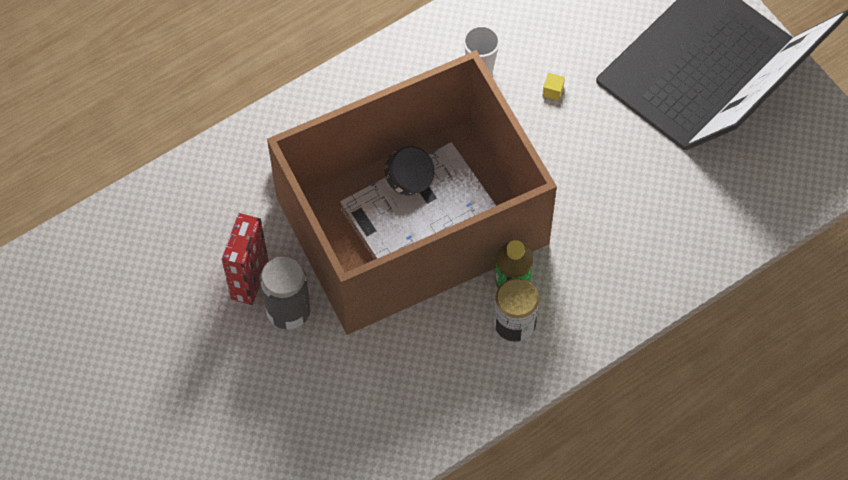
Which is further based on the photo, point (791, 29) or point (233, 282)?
point (791, 29)

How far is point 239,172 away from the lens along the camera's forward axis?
130.93 inches

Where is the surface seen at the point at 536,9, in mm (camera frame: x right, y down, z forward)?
(214, -439, 3479)

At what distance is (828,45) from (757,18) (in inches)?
32.01

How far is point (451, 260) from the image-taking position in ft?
10.231

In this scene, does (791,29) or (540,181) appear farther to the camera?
(791,29)

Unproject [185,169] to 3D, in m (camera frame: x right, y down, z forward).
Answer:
(-0.435, -0.129, 3.329)

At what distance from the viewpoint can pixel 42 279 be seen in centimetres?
323.2

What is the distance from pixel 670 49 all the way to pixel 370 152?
23.94 inches

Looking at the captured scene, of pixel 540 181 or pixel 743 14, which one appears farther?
pixel 743 14

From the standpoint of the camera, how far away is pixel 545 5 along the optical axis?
11.427 feet

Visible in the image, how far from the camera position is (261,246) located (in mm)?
3158

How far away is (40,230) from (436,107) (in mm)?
744

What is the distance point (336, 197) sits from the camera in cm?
329.9

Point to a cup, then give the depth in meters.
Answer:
(483, 44), 3.375 meters

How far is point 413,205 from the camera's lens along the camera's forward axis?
325.9 cm

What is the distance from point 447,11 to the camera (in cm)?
347.8

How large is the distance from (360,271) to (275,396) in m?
0.299
